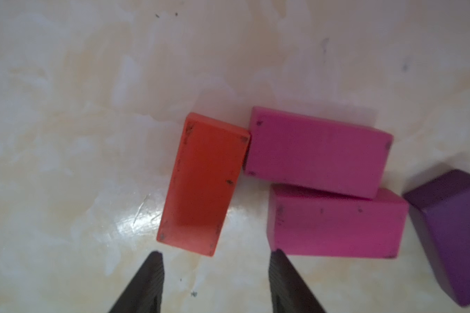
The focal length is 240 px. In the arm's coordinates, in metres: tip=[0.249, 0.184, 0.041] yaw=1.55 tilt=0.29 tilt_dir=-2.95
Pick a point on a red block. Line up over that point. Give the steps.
Red block: pixel (203, 185)
Going straight down, the gripper lands at: (215, 240)
Gap right in the image: about -0.006 m
Gap up in the image: about 0.025 m
Image right, in the arm's axes = (cos(yaw), sin(yaw)) = (cos(1.55), sin(1.55)) = (0.021, 1.000)
Image up, in the arm's axes = (-sin(yaw), cos(yaw)) = (-1.000, 0.021)
Move = gap right * image right + gap up * image up = -0.006 * (0.021, 1.000) + 0.025 * (-1.000, 0.021) = (-0.025, -0.005) m
New position = tip + move = (0.249, 0.184) + (-0.025, -0.005) = (0.224, 0.179) m
Distance to move = sqrt((-0.025)^2 + (-0.005)^2) = 0.025 m
Lined up already (within 0.02 m)? 0.025 >= 0.02, so no
